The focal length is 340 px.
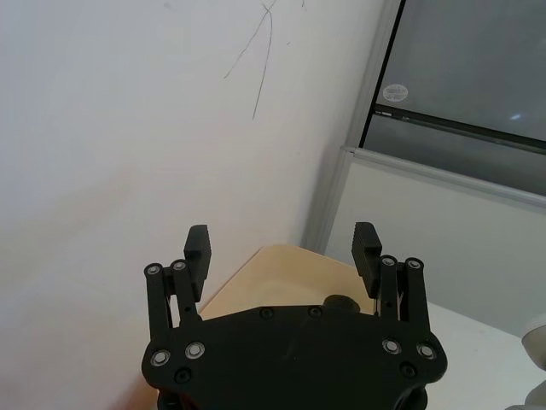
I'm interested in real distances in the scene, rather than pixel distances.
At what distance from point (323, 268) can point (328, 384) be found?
1.736ft

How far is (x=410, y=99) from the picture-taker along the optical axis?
3.951 ft

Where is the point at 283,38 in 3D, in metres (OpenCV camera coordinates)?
(0.013, -0.193, 0.385)

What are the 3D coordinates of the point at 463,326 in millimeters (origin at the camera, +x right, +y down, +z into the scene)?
(473, 297, 821)

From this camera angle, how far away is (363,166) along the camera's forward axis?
0.906 meters

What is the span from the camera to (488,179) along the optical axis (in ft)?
3.938

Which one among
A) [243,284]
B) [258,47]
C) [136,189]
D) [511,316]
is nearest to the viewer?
[136,189]

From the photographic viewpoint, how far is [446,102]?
117.1 cm

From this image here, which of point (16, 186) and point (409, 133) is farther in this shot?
point (409, 133)

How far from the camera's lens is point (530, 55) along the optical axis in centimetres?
106.2

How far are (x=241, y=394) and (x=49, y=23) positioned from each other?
16.8 cm

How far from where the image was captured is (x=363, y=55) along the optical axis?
38.10 inches

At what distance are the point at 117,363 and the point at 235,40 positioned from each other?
11.50 inches

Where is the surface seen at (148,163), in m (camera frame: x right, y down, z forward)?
(-0.088, -0.030, 0.236)

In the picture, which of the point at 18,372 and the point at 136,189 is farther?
the point at 136,189

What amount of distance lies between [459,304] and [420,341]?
934 mm

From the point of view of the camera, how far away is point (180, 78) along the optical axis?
0.239m

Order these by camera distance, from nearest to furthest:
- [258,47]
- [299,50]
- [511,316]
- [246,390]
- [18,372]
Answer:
[246,390] < [18,372] < [258,47] < [299,50] < [511,316]

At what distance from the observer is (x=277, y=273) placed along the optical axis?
634mm

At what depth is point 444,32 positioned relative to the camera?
111.2 centimetres

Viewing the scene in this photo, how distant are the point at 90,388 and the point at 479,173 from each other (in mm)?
1326

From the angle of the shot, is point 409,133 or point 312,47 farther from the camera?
point 409,133
